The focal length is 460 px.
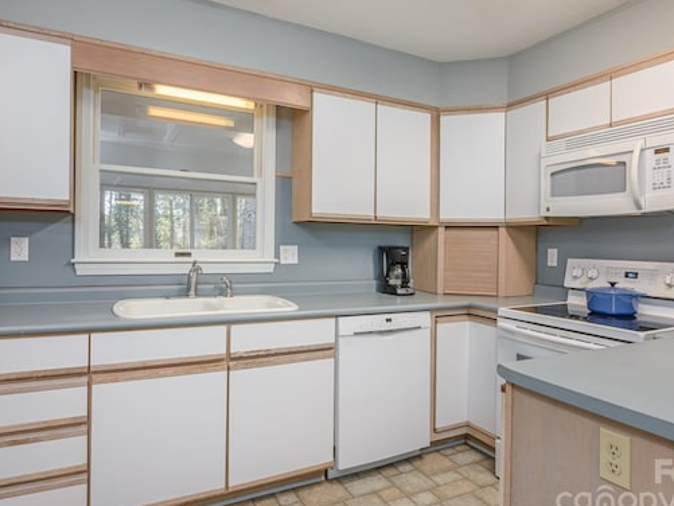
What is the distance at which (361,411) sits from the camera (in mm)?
2456

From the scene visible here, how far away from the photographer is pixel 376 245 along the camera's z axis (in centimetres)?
322

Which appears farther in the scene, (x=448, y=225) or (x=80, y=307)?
(x=448, y=225)

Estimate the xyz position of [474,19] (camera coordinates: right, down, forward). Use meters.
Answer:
(0.76, -1.28, 2.50)

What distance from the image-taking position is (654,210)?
2071 mm

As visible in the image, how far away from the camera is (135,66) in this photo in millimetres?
2278

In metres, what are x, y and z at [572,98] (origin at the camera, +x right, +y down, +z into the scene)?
(1.32, -0.86, 2.51)

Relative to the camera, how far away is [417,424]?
262cm

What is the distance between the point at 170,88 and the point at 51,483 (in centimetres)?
195

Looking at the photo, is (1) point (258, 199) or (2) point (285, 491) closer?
(2) point (285, 491)

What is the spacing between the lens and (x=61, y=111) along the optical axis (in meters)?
2.12

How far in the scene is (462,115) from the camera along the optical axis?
3.01 meters

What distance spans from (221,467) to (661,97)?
105 inches

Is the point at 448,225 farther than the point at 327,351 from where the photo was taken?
Yes

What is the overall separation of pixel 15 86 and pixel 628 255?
310 cm

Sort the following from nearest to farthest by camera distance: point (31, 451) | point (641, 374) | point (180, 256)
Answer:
point (641, 374)
point (31, 451)
point (180, 256)

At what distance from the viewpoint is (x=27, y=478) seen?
1846 mm

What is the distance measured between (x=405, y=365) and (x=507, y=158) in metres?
1.46

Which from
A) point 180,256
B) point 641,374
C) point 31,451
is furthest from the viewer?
point 180,256

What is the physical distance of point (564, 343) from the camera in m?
2.08

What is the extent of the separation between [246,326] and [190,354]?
270 mm

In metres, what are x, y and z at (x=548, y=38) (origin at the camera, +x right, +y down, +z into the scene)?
(1.26, -1.28, 2.67)

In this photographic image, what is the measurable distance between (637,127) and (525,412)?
69.1 inches
